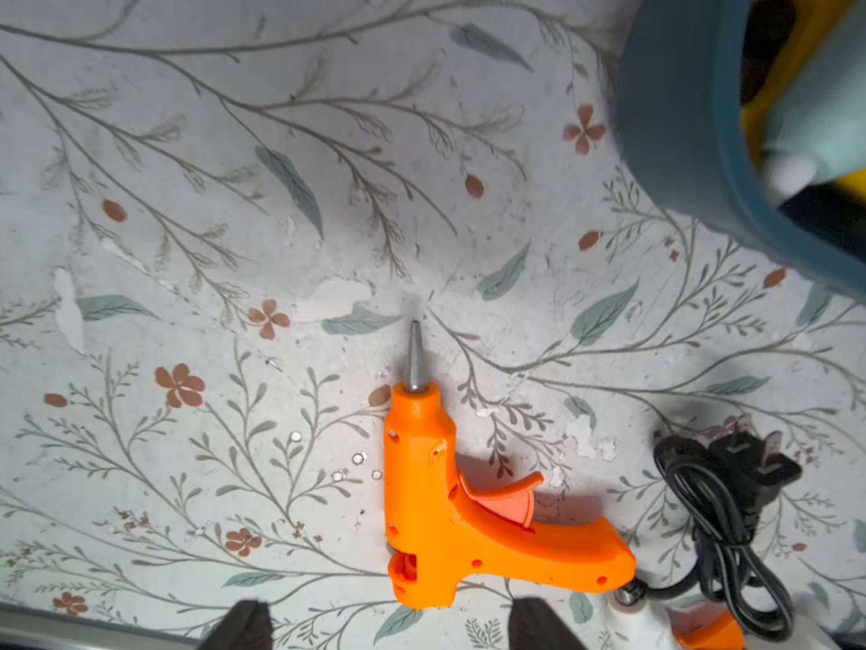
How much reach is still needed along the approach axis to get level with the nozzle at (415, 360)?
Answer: 10 cm
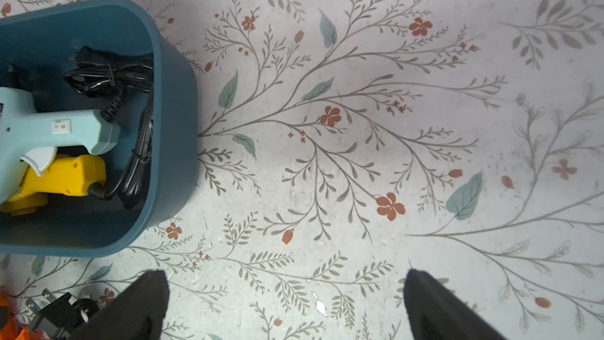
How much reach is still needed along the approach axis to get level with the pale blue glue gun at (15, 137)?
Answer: 12 cm
